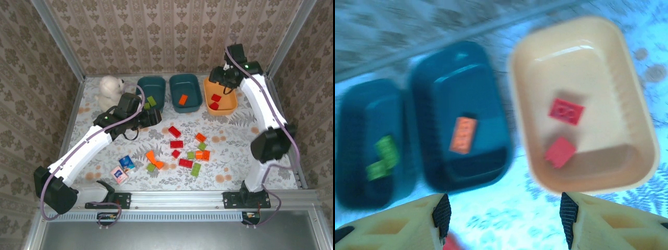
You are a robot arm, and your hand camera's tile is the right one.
Estimate the real-world distance between the single orange lego at 463,134 and the orange tub at 595,78.
[a] 24.9 cm
[b] 16.0 cm
a

Let me know the depth of the orange tub at 595,78.
[a] 33.3 cm
[b] 10.3 cm
[c] 60.0 cm
[d] 18.5 cm
a

I need to know: is the point at 401,91 over 88 cm from the camera?
[a] No
[b] Yes
a

